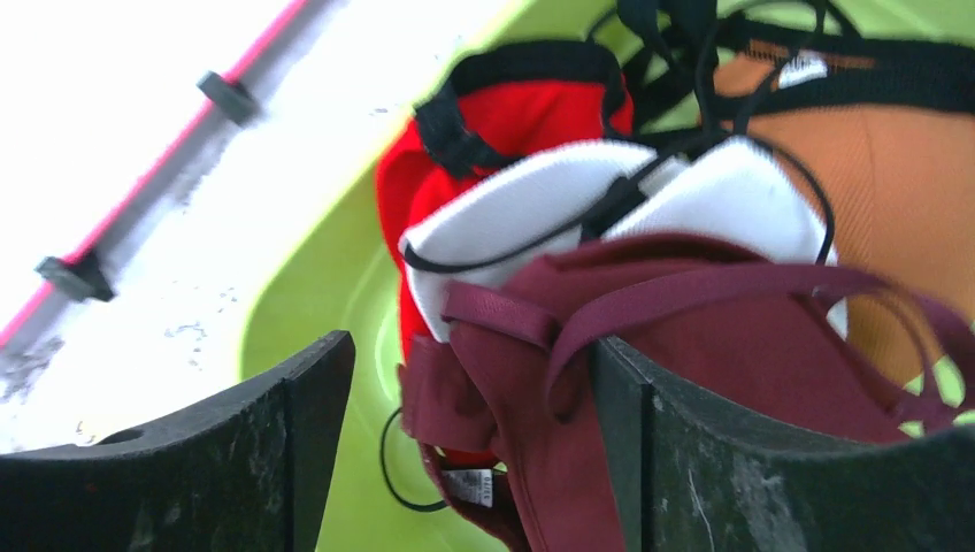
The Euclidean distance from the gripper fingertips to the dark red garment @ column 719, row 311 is 7 cm.
